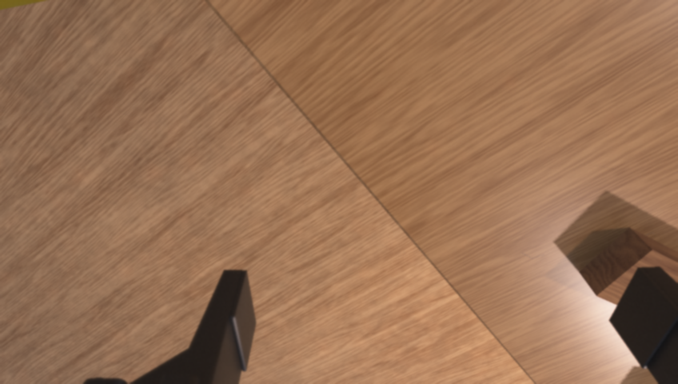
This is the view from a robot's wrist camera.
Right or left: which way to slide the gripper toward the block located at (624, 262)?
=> Right.
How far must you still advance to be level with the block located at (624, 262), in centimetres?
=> Approx. 8.8 centimetres.
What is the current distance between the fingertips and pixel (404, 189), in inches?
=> Approx. 4.3 inches.
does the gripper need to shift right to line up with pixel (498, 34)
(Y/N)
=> Y.
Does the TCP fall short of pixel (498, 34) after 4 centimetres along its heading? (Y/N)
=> Y.
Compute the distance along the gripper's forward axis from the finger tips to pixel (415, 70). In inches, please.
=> Approx. 4.2 inches.
